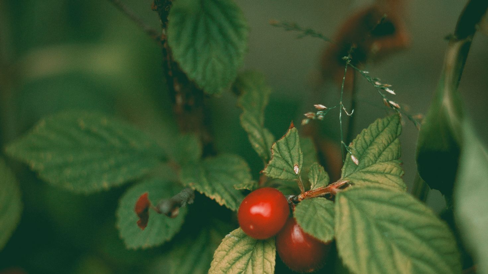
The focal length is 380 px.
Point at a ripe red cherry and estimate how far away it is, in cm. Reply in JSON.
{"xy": [263, 212], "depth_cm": 8.2}
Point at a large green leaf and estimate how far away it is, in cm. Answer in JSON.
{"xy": [444, 125], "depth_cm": 8.1}
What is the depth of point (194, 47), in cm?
9.8
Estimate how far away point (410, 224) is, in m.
0.077
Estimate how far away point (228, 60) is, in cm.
9.9
